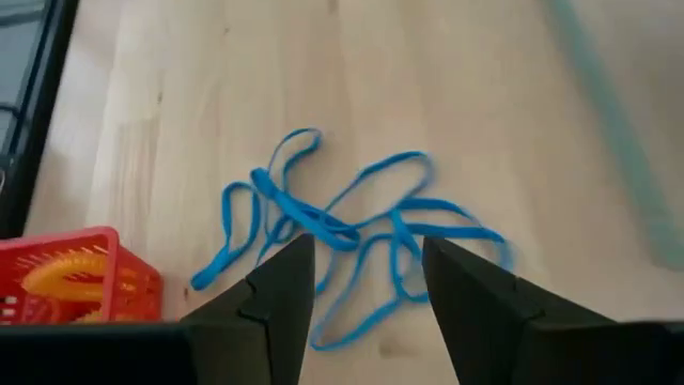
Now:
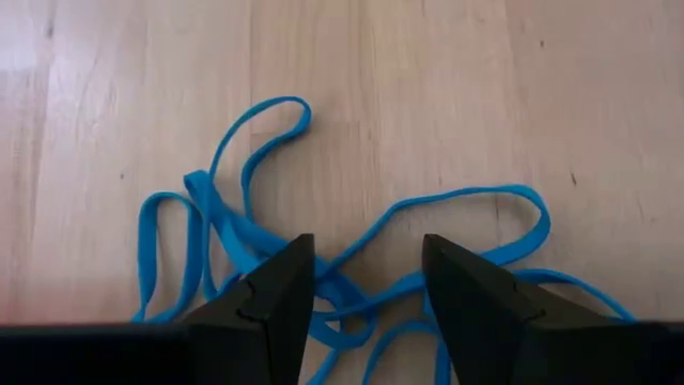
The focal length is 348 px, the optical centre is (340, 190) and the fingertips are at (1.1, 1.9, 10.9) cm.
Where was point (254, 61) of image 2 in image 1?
[287, 112]
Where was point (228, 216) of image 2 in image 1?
[276, 192]
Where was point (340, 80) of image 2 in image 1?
[334, 121]
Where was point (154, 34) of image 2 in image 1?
[227, 98]
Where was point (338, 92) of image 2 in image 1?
[333, 129]
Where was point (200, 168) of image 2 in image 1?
[260, 166]
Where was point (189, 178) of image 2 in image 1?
[254, 172]
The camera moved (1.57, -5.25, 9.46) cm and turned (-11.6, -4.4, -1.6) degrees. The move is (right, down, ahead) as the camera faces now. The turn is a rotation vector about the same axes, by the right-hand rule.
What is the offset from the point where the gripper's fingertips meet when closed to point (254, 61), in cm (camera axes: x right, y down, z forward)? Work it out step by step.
Match in image 1: (287, 112)
Lens distortion: small
Without the rotation = (287, 112) rotated by (11.6, 4.4, 1.6) degrees = (315, 33)
Parallax in x = 315 - 254 = 61 px
Pixels from centre = 315 - 340 = -25 px
Depth = (focal length * move right - pixels from centre * move ahead) / parallax = (348 * 1.57 - (-25) * 9.46) / 61 = (546.36 - (-236.5)) / 61 = 782.86 / 61 = 12.8 cm
Right of the camera = (x - centre x) * depth / focal length = (254 - 340) * 12.8 / 348 = -3.2 cm
Down from the camera = (y - centre y) * depth / focal length = (61 - 190) * 12.8 / 348 = -4.7 cm
From the fingertips = (right, down, depth) - fingertips = (-3.2, -4.7, 12.8) - (1.1, 1.9, 10.9) = (-4.3, -6.6, 1.9) cm
Would the fingertips close on that exact spot? no
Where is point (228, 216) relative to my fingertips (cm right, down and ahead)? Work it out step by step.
Match in image 1: (276, 192)
Lens distortion: small
Without the rotation = (276, 192) rotated by (11.6, 4.4, 1.6) degrees = (303, 120)
Parallax in y = 120 - 216 = -96 px
Pixels from centre = 120 - 190 = -70 px
Depth = (focal length * move down - pixels from centre * move ahead) / parallax = (348 * (-5.25) - (-70) * 9.46) / (-96) = (-1827 - (-662.2)) / (-96) = -1164.8 / (-96) = 12.1 cm
Right of the camera = (x - centre x) * depth / focal length = (228 - 340) * 12.1 / 348 = -3.9 cm
Down from the camera = (y - centre y) * depth / focal length = (216 - 190) * 12.1 / 348 = 0.9 cm
From the fingertips = (right, down, depth) - fingertips = (-3.9, 0.9, 12.1) - (1.1, 1.9, 10.9) = (-5.0, -1.0, 1.2) cm
Would the fingertips close on that exact spot? no
